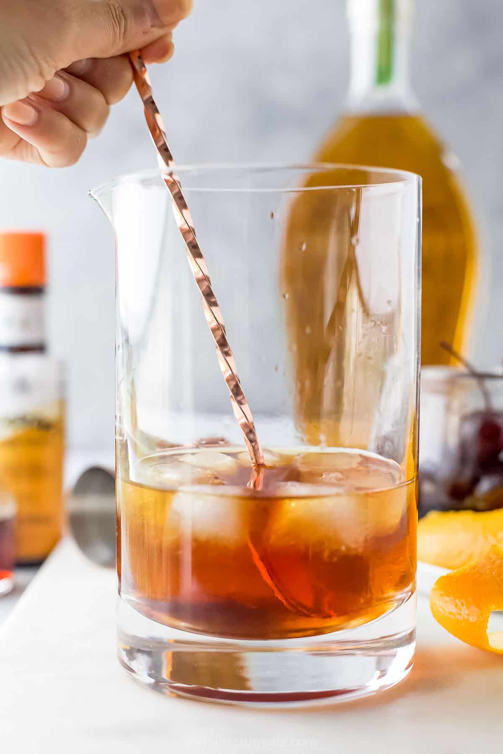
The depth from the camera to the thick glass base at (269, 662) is 352 millimeters.
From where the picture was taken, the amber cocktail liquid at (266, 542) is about 354 millimeters away.
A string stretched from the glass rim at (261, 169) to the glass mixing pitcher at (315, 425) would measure 80 millimeters.
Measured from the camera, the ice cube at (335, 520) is 358 millimeters away.
